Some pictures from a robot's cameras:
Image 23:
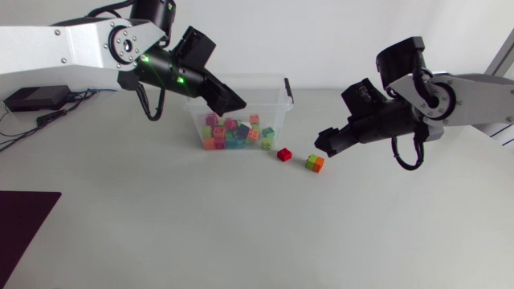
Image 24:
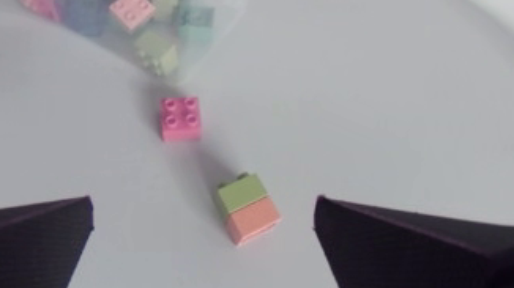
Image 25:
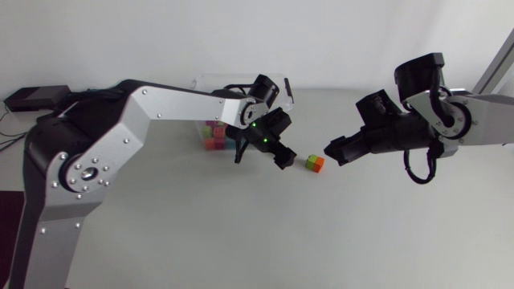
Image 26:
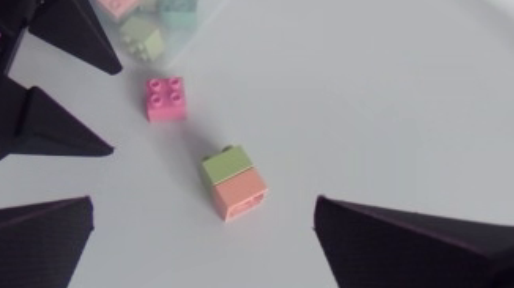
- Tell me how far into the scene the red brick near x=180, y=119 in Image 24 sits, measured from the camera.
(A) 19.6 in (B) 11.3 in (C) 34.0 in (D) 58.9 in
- (B) 11.3 in
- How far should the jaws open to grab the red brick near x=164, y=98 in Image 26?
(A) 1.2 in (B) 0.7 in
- (A) 1.2 in
